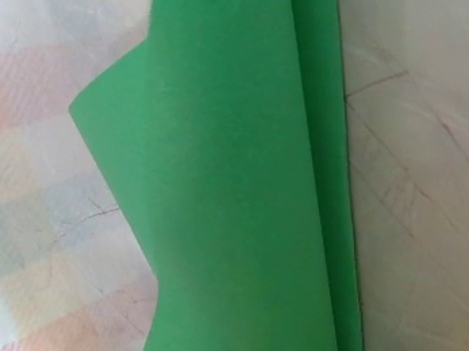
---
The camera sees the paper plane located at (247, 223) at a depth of 7.8 cm.
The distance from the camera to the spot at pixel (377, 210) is 7.6 cm.
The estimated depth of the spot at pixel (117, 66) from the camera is 11.8 cm.
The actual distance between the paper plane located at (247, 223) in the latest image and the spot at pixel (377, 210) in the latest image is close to 1.9 cm.
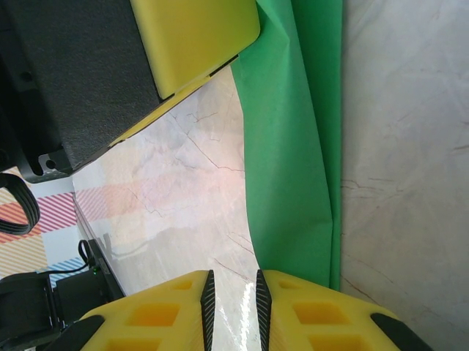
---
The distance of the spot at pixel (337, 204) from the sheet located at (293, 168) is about 1.6 cm.
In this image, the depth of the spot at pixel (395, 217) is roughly 6.8 cm.
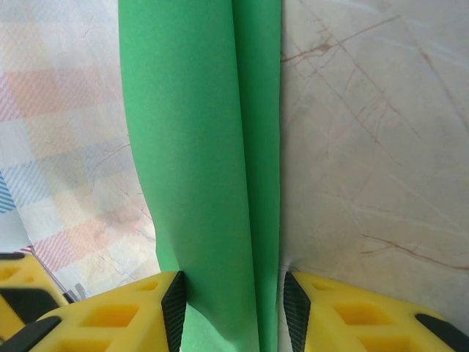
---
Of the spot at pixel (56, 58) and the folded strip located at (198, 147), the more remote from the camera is the spot at pixel (56, 58).
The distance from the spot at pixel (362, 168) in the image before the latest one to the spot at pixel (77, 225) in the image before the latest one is 74.1 cm.
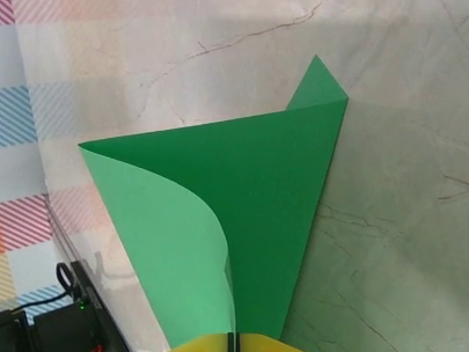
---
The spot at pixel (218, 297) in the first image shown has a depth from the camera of 8.6 cm.
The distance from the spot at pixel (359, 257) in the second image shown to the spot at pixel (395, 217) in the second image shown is 1.6 cm.
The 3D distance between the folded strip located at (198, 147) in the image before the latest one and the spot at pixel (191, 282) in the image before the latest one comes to 4.0 cm.
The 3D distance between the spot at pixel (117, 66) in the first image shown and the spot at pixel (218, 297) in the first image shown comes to 5.8 cm.
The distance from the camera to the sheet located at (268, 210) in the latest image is 11.4 cm.
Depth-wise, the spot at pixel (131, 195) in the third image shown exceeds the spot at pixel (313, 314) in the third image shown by 9.1 cm.
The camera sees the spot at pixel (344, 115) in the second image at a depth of 7.4 cm.
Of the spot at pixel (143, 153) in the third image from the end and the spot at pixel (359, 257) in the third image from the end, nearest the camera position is the spot at pixel (359, 257) in the third image from the end.
